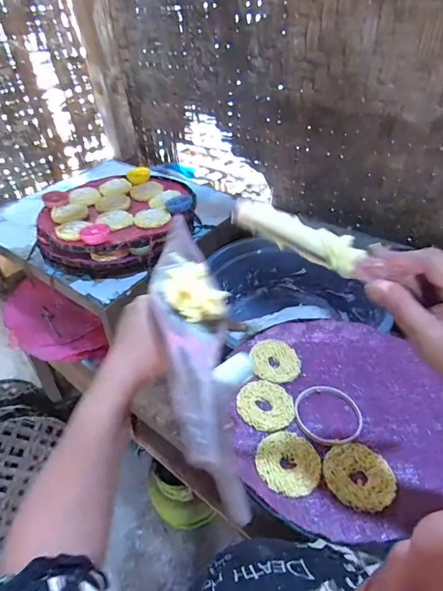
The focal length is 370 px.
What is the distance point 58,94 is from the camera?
1246 mm

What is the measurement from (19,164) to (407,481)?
4.567ft

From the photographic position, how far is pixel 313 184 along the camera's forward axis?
3.636ft

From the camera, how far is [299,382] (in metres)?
0.577

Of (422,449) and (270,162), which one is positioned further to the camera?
(270,162)

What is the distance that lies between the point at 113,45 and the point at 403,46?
94.5 cm

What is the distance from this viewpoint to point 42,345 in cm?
95.4

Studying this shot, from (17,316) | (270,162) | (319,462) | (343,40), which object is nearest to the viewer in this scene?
(319,462)

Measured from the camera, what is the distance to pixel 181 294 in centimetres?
29.3

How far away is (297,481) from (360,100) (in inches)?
33.37

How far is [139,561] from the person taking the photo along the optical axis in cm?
121.6

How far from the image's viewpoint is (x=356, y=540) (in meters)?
0.421

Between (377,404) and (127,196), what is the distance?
0.691 m

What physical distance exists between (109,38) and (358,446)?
140.0 centimetres

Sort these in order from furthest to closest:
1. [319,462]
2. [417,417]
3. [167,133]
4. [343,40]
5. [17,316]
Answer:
[167,133]
[17,316]
[343,40]
[417,417]
[319,462]

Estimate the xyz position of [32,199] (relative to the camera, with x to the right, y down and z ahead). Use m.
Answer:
(-0.566, -0.288, 1.058)

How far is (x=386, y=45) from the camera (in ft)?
2.586

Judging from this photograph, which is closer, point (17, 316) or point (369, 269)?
point (369, 269)

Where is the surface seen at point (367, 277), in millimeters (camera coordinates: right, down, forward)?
(109, -14, 284)

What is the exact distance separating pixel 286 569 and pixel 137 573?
1.157m

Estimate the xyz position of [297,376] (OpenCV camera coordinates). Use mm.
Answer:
(116, 124, 584)

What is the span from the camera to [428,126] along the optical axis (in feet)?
2.774

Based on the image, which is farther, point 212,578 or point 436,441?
point 436,441
